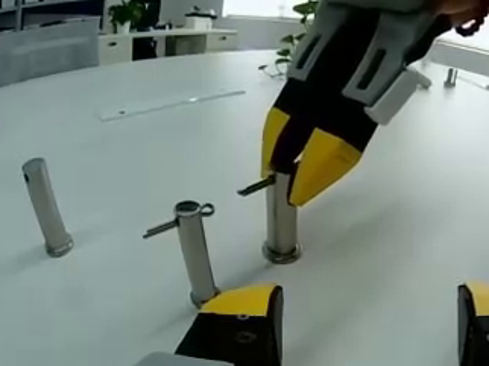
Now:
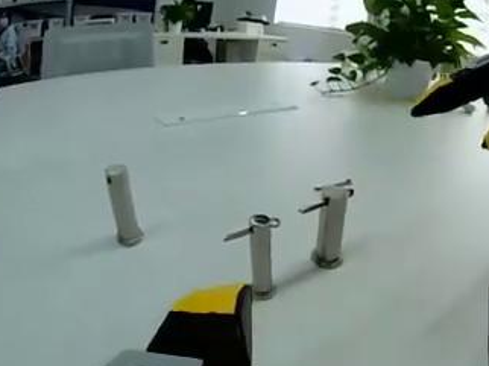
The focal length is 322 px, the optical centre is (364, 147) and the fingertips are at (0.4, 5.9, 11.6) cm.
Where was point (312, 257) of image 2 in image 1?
[263, 250]
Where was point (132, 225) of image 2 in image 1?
[59, 230]
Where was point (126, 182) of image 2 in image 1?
[46, 179]
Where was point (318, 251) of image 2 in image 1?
[269, 243]
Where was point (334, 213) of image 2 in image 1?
[283, 195]
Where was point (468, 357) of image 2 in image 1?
[440, 353]
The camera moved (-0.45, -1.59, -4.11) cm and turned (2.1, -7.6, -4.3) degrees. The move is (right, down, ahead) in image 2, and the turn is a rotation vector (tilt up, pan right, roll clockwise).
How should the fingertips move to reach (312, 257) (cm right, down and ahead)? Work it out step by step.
In image 1: (263, 250)
Lens distortion: too large to triangulate
Estimated depth ≈ 25.0 cm
Right of the camera ≈ -4.3 cm
Down from the camera ≈ 9.0 cm
Offset = (right, down, depth) − fingertips = (-4.3, 9.0, 25.0) − (0.4, 5.9, 11.6) = (-4.7, 3.1, 13.4) cm
If I closed now, would that point be between the fingertips? no
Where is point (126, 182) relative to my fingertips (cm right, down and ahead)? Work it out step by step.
In image 1: (46, 179)
Lens distortion: too large to triangulate
Estimated depth ≈ 19.5 cm
Right of the camera ≈ -18.2 cm
Down from the camera ≈ 2.7 cm
Offset = (right, down, depth) − fingertips = (-18.2, 2.7, 19.5) − (0.4, 5.9, 11.6) = (-18.6, -3.2, 7.9) cm
If I closed now, would that point be between the fingertips? no
